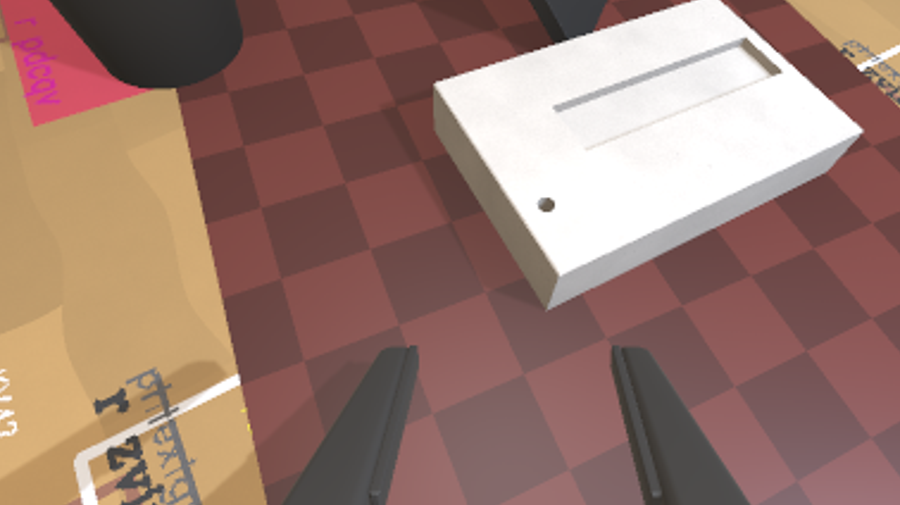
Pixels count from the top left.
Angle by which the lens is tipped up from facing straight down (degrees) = 29
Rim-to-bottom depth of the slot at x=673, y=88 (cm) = 0.4
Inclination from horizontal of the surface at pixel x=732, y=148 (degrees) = 0
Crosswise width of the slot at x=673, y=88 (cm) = 2.0
